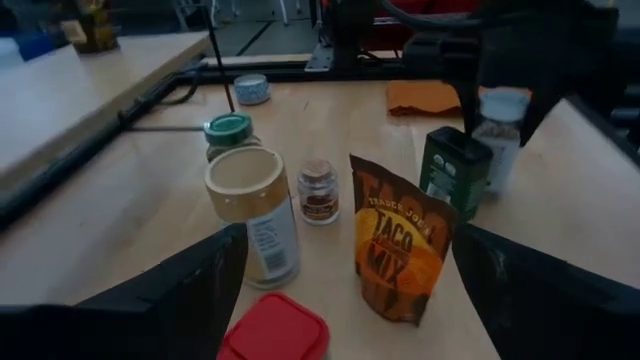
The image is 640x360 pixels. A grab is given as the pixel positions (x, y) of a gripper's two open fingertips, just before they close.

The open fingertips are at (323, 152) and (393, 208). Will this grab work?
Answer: No

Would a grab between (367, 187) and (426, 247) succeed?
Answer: No

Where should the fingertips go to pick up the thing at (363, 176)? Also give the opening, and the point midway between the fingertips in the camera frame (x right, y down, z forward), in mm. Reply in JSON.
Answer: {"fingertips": [[348, 185], [449, 258]], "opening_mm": 90, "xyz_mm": [46, 22, 214]}

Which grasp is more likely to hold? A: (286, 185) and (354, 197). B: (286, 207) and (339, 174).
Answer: A

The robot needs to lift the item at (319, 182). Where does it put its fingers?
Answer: [[289, 196], [348, 189]]

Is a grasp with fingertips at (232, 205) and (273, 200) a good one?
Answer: No

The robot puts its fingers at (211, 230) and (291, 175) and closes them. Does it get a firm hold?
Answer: Yes

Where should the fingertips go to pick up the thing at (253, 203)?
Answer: [[201, 213], [301, 184]]

